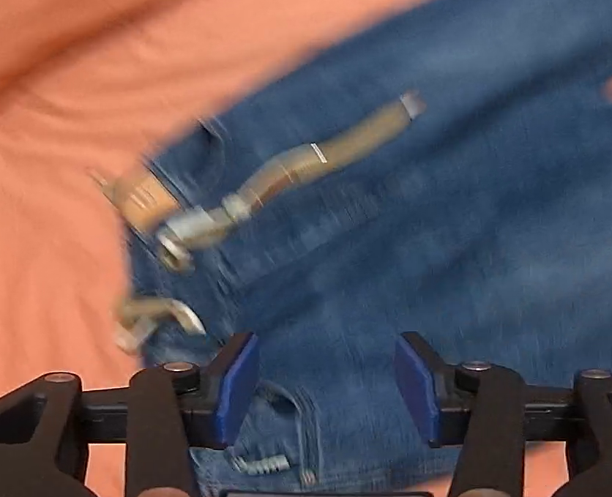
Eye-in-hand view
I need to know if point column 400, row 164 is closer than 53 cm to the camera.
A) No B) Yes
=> B) Yes
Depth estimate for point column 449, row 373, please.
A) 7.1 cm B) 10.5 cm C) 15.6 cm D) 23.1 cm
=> B) 10.5 cm
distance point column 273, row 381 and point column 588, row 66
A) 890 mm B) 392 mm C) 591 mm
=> B) 392 mm
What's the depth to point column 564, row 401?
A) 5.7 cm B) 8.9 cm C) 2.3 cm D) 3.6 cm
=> B) 8.9 cm
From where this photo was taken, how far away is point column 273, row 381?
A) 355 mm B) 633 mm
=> A) 355 mm
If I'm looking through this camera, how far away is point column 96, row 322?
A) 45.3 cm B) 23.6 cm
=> A) 45.3 cm
